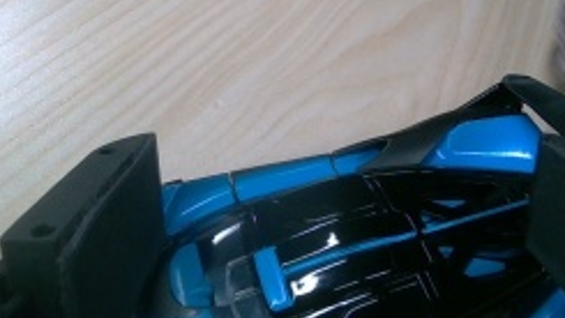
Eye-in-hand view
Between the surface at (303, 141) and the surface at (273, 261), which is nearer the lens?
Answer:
the surface at (273, 261)
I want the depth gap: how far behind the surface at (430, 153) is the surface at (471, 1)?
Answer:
about 8.9 cm
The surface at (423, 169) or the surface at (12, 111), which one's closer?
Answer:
the surface at (423, 169)
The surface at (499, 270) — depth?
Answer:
about 8.9 cm
